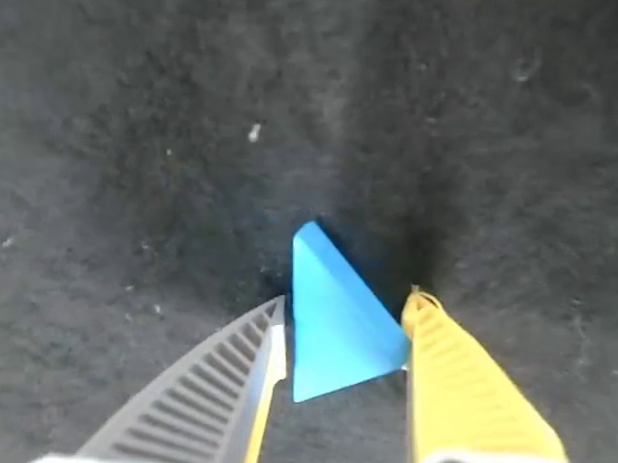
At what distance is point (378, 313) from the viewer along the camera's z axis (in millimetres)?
118

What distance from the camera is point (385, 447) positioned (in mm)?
138

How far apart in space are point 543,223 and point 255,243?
6.5 cm

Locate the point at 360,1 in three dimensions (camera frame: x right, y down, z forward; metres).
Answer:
(0.009, -0.042, 0.093)

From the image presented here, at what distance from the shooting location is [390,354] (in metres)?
0.119

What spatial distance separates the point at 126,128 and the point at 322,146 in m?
0.040

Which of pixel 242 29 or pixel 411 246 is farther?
pixel 411 246

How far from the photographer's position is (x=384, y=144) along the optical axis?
105 mm

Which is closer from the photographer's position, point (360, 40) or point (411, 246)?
point (360, 40)

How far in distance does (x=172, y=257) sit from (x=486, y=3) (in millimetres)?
83

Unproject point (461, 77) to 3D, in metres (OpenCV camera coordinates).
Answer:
(0.030, -0.030, 0.099)

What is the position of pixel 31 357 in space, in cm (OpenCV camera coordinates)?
(-6.8, 3.1, 12.5)

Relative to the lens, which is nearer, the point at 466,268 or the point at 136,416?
the point at 136,416

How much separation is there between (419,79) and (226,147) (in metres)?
0.041

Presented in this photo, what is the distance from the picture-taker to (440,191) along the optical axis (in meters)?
0.111

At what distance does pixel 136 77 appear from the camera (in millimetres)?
100

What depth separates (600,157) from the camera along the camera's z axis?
10.6 centimetres

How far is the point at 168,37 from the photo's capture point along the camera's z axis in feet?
0.317

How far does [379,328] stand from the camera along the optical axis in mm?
117

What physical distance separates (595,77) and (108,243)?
10.7cm

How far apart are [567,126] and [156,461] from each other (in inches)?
3.86
